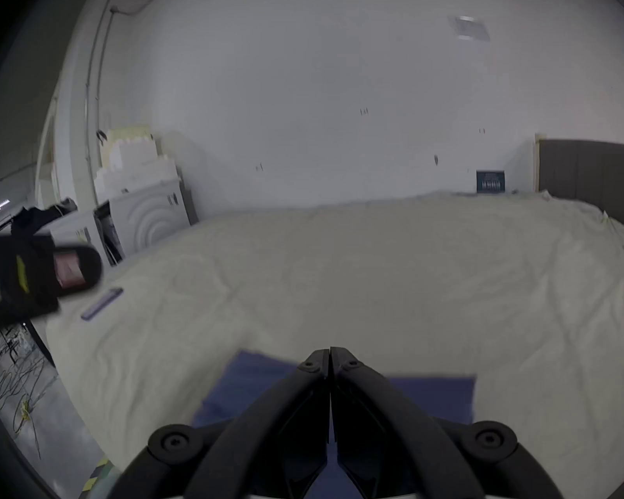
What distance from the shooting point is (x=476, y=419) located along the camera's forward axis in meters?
0.116

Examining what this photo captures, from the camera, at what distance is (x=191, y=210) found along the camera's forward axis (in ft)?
5.032

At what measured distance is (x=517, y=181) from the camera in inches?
31.60

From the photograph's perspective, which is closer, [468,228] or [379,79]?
[468,228]

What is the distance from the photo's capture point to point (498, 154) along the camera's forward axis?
800 millimetres

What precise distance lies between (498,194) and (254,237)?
41.57 inches

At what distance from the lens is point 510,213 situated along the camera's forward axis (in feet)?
1.634

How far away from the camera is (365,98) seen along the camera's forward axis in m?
0.925

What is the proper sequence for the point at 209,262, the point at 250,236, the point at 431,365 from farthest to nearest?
the point at 250,236 → the point at 209,262 → the point at 431,365

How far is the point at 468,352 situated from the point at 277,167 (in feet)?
4.046

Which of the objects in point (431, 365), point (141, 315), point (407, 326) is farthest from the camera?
point (141, 315)

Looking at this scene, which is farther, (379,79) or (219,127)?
(219,127)

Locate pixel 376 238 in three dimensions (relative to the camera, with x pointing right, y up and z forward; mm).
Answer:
(157, 28, 527)

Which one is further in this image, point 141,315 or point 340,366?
point 141,315

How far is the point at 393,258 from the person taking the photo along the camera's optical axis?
0.412 m

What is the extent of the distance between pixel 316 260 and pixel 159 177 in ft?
4.443

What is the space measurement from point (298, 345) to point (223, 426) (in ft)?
0.693

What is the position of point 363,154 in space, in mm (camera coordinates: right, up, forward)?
(253, 487, 1043)

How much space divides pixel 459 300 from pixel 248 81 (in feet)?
4.758

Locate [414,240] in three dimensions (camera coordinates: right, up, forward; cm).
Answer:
(23.2, 2.2, 47.1)

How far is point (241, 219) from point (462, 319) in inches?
41.41

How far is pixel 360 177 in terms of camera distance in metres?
1.095

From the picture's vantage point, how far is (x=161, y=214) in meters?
1.179
